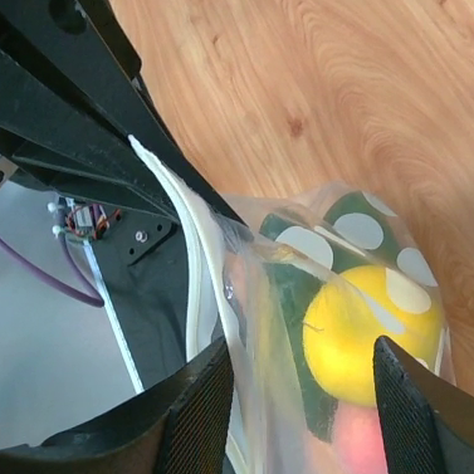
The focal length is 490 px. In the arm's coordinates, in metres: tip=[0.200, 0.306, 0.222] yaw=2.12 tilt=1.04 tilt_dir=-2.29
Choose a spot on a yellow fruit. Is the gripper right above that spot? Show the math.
Yellow fruit: pixel (361, 335)
Where the gripper would land: (444, 342)
Gap right in the image ~ -0.012 m
Gap up in the image ~ 0.005 m
Image right, in the arm's axes = (cos(yaw), sin(yaw)) = (cos(2.12), sin(2.12)) = (-0.522, 0.853)
Image up, in the arm's axes = (-sin(yaw), cos(yaw)) = (-0.853, -0.522)
Move = gap right * image right + gap up * image up = -0.012 * (-0.522, 0.853) + 0.005 * (-0.853, -0.522) = (0.002, -0.013) m
New position = tip + move = (0.200, 0.306) + (0.002, -0.013) = (0.202, 0.293) m
Length of the move = sqrt(0.002**2 + (-0.013)**2) = 0.013 m
Lined up (within 0.02 m)? 0.013 < 0.02, so yes
